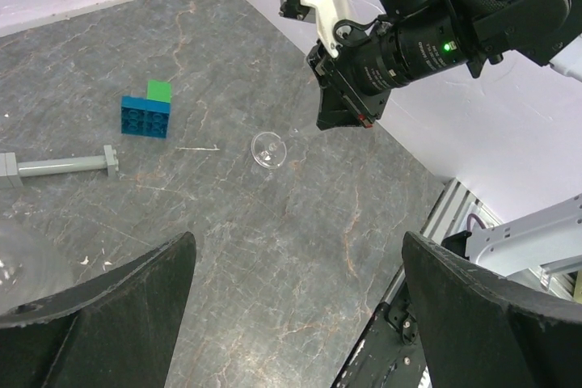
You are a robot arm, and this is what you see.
If the photo were cut along a vertical line running between the grey peg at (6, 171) and the blue brick at (144, 112), which piece would hold the grey peg, the right or left one?
left
If this camera image were flipped horizontally once, which side of the blue brick at (144, 112) would the grey peg be on: left or right?
right
Plotting raw top-origin pixel (x, y) centers on a standard y-up chart, which point sits nearer the chart's top, the grey peg or the blue brick at (144, 112)?
the grey peg
